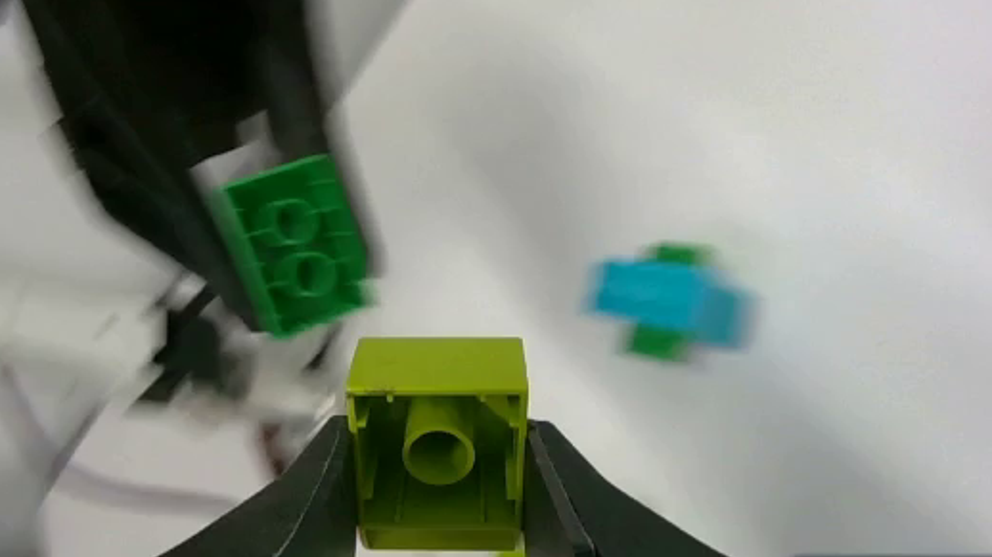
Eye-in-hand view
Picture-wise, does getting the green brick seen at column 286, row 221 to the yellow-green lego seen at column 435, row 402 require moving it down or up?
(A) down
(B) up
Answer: A
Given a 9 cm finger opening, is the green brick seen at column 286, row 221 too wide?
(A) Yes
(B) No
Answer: B
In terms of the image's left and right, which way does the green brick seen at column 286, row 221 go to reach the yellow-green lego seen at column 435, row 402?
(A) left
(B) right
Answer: B
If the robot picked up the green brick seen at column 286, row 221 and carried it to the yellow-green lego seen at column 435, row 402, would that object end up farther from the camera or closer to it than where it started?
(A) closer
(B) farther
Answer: A
